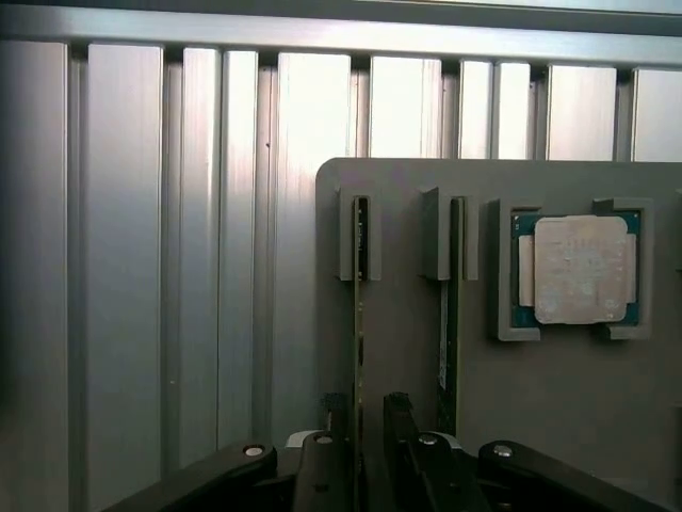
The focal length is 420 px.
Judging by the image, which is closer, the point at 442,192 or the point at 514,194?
the point at 442,192

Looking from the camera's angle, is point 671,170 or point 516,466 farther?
point 671,170

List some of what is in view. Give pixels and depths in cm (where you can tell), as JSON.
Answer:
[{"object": "ram", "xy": [358, 300]}, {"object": "square processor", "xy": [582, 269], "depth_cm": 16.7}]

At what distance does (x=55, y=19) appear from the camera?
0.17 metres

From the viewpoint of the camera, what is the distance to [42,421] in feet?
0.59

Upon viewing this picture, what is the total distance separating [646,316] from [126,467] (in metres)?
0.23

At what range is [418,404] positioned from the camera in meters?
0.18

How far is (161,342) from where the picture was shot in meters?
0.18

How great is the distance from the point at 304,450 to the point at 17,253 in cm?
15.7

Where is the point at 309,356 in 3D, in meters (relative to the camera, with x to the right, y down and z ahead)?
(-0.013, 0.041, 0.182)

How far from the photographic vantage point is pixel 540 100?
187 mm

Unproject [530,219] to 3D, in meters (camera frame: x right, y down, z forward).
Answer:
(0.077, -0.017, 0.168)

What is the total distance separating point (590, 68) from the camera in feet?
0.61

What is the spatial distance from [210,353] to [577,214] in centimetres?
17.0

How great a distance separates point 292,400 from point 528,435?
104 millimetres

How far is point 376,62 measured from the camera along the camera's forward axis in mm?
182

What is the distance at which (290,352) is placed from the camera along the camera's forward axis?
0.597 ft
